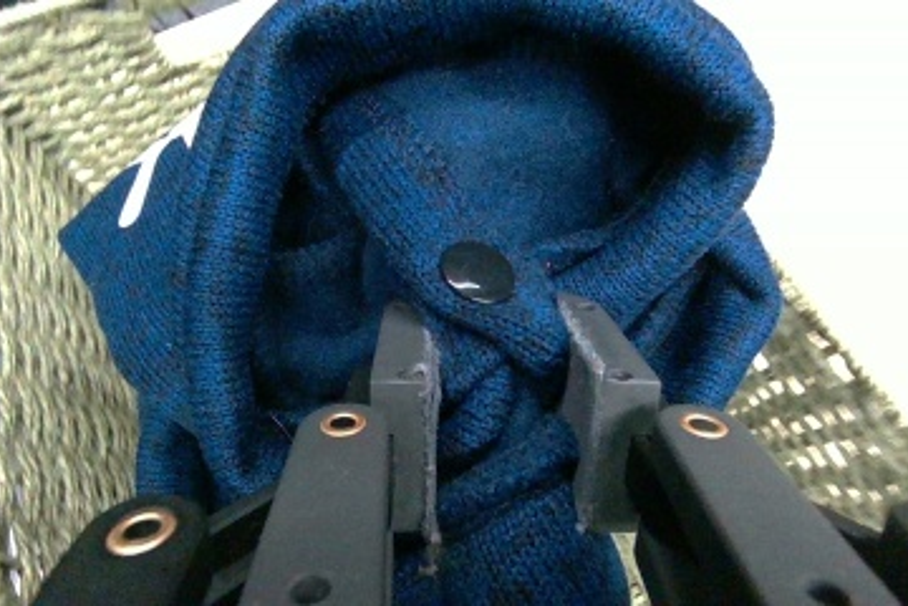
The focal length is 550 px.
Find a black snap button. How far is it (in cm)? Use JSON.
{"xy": [475, 276], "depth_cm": 9.0}
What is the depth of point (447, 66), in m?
0.096
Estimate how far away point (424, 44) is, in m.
0.091
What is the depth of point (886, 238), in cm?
31.4
